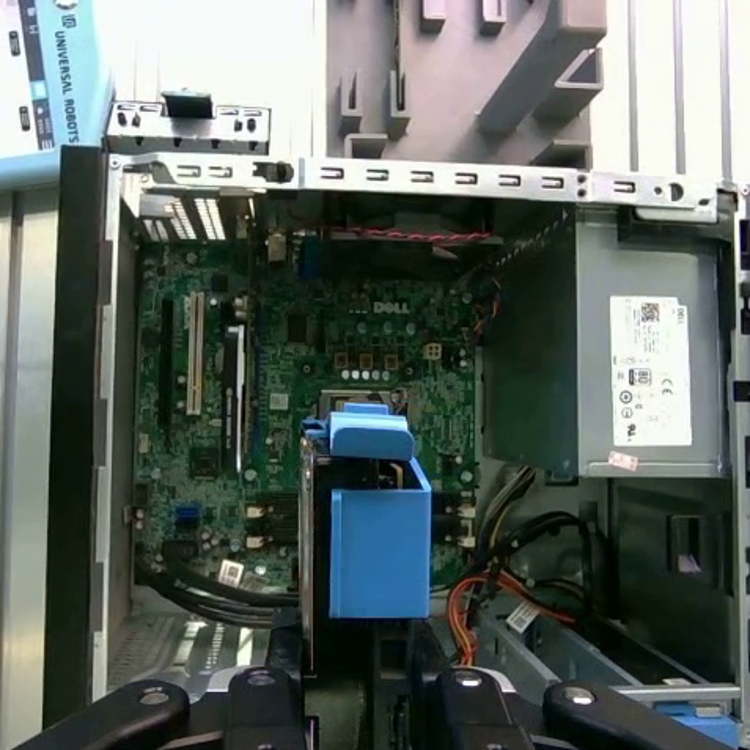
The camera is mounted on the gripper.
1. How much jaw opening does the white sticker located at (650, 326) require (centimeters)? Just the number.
4.2
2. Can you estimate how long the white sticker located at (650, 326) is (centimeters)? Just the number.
7.7
